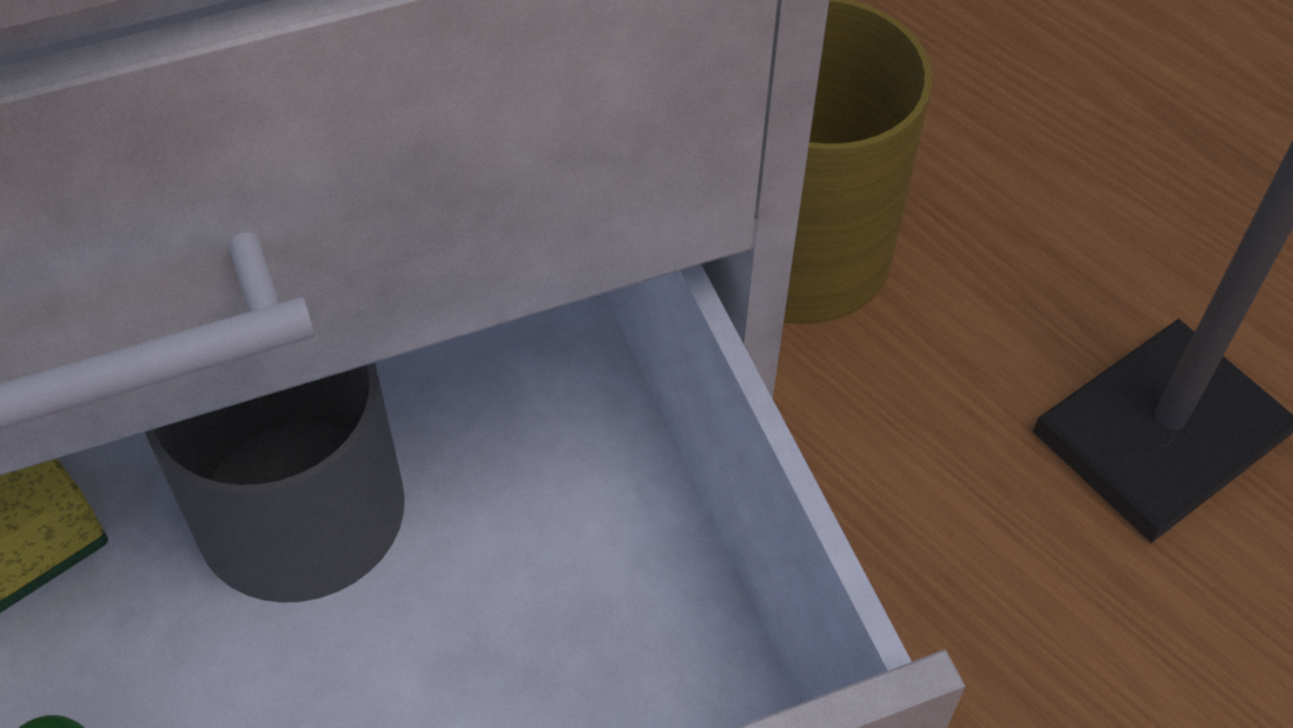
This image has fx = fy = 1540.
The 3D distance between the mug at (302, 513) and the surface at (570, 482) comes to 12 cm.
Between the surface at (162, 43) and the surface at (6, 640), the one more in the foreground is the surface at (162, 43).
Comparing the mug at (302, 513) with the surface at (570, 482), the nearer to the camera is the mug at (302, 513).
